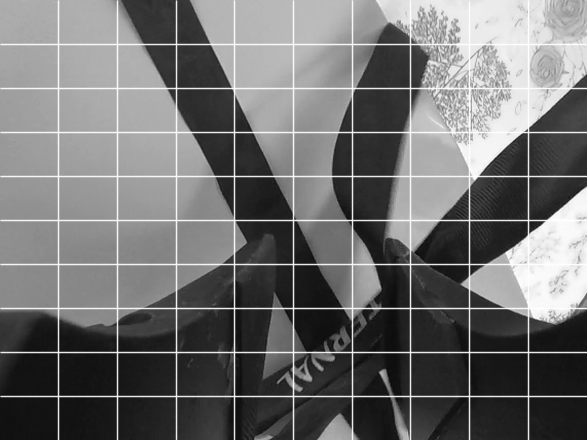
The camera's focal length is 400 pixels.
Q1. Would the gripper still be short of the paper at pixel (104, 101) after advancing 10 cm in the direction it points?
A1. No

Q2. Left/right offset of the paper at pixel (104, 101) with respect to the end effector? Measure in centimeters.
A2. left 9.0

